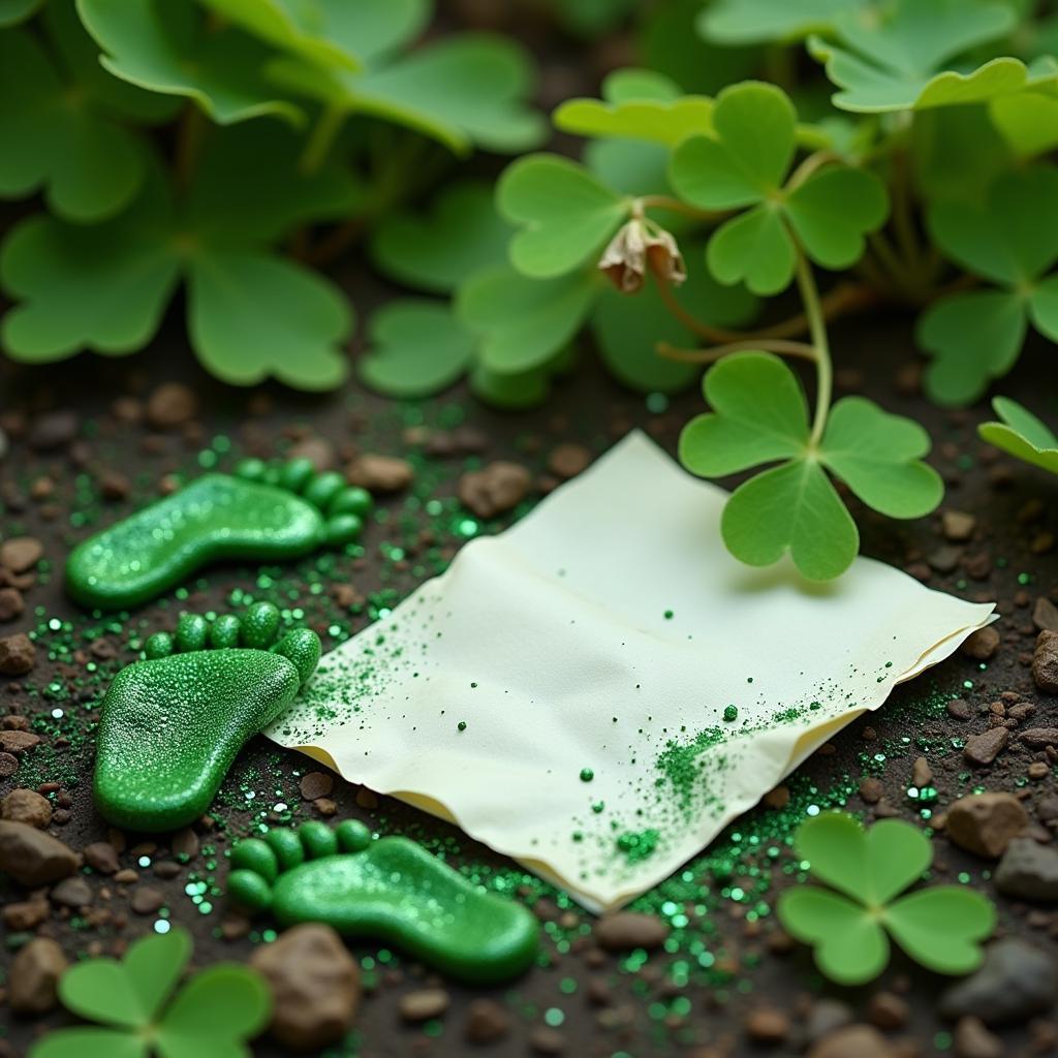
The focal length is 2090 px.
Q: Which would need a longer box to fit in, the brown stone at (309,985) or the white paper napkin?
[A] the brown stone
[B] the white paper napkin
A: B
Q: I want to know how far the glittery green foot shape at (384,897) is from the camera.
[A] 0.168 m
[B] 0.248 m
A: B
Q: So how long's the glittery green foot shape at (384,897)?
[A] 0.038 m
[B] 0.078 m
[C] 0.163 m
A: A
Q: How much jaw opening does the clover stem at (818,346) require?
A: 0.002 m
Q: Depth reading at the white paper napkin?
[A] 0.270 m
[B] 0.182 m
A: A
Q: Who's farther from the camera here, the brown stone at (309,985) or the clover stem at (818,346)?
[A] the clover stem
[B] the brown stone
A: A
